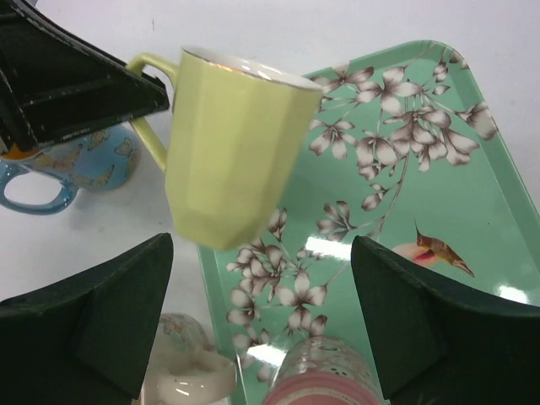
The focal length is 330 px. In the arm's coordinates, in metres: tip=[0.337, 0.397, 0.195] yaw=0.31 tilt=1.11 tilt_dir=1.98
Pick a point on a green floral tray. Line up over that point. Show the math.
Green floral tray: at (406, 164)
Going straight down, the gripper lands at: (299, 264)
Error right in the picture ≈ 0.107 m
Error up in the picture ≈ 0.096 m
Picture right, in the arm's axes = (cos(yaw), sin(yaw)) = (cos(0.31), sin(0.31)) = (0.952, 0.305)
Picture up, in the arm's axes = (-sin(yaw), cos(yaw)) = (-0.305, 0.952)
Move = error right × picture right + error up × picture up = 0.107 × (0.952, 0.305) + 0.096 × (-0.305, 0.952) = (0.073, 0.124) m
New position = tip + move = (0.337, 0.397) + (0.073, 0.124) = (0.410, 0.521) m
Length of the move = √(0.073² + 0.124²) = 0.144 m
Lined up before moving (within 0.02 m)? 0.144 ≥ 0.02, so no
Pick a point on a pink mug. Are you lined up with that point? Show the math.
Pink mug: at (321, 373)
Going straight down, the gripper lands at: (299, 264)
Error right in the picture ≈ 0.023 m
Error up in the picture ≈ -0.072 m
Picture right, in the arm's axes = (cos(yaw), sin(yaw)) = (cos(0.31), sin(0.31)) = (0.952, 0.305)
Picture up, in the arm's axes = (-sin(yaw), cos(yaw)) = (-0.305, 0.952)
Move = error right × picture right + error up × picture up = 0.023 × (0.952, 0.305) + (-0.072) × (-0.305, 0.952) = (0.044, -0.062) m
New position = tip + move = (0.337, 0.397) + (0.044, -0.062) = (0.381, 0.335) m
Length of the move = √(0.044² + (-0.062)²) = 0.076 m
Lined up (within 0.02 m)? 0.076 ≥ 0.02, so no
